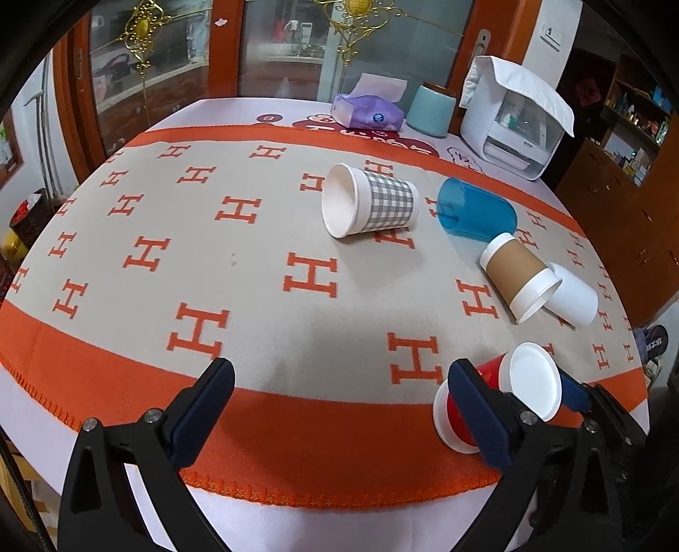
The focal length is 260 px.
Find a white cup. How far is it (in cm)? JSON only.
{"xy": [359, 202], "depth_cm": 21.4}
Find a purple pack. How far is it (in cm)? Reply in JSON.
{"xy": [354, 112], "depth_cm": 43.5}
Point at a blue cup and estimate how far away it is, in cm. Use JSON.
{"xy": [470, 211], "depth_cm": 27.0}
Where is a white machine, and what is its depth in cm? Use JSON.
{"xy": [514, 123], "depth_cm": 43.9}
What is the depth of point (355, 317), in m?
0.21
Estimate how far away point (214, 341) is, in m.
0.18
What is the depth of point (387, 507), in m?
0.13
